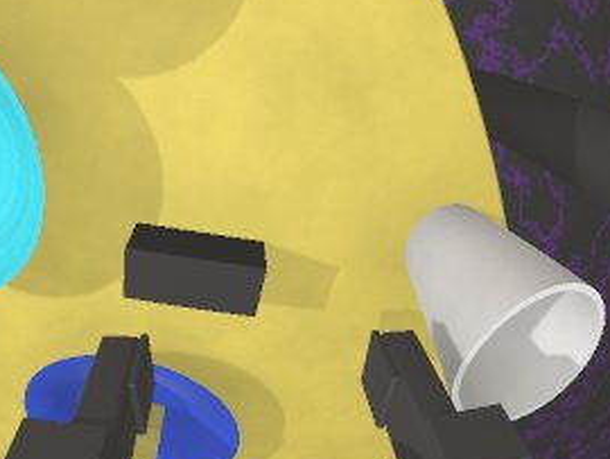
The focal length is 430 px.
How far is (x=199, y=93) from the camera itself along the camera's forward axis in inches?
6.78

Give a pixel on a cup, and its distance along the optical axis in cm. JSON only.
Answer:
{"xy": [482, 295], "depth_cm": 14.5}

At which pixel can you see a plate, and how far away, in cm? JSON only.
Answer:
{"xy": [186, 430], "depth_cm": 26.0}

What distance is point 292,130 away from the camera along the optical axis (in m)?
0.185

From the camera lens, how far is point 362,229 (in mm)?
212

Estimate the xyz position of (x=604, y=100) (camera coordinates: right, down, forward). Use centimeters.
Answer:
(99.0, -39.7, 114.1)

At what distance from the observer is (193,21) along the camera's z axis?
0.519ft

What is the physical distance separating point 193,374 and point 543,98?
0.442m

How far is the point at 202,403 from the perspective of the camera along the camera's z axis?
23.7cm

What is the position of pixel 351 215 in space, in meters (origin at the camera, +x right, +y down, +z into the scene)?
(0.022, -0.006, 0.208)

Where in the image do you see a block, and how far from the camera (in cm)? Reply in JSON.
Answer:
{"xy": [195, 270], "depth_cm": 18.1}

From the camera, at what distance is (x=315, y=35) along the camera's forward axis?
0.552 ft

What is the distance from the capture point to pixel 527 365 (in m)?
0.176

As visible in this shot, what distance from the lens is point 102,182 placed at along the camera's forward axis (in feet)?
0.598
